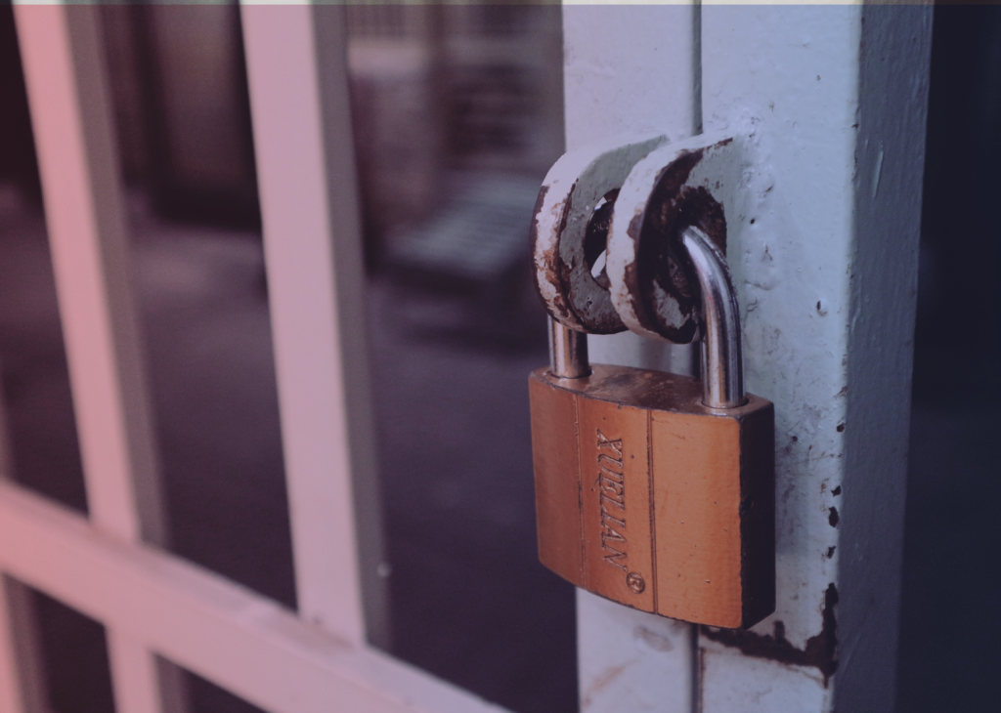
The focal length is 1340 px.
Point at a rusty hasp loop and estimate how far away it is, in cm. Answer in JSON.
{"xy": [660, 232], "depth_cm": 23.9}
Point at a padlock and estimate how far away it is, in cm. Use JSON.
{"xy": [661, 472], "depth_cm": 25.0}
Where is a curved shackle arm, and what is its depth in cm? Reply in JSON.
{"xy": [717, 324], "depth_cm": 24.6}
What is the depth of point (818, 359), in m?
0.252
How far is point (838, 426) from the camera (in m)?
0.253
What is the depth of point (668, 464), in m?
0.249
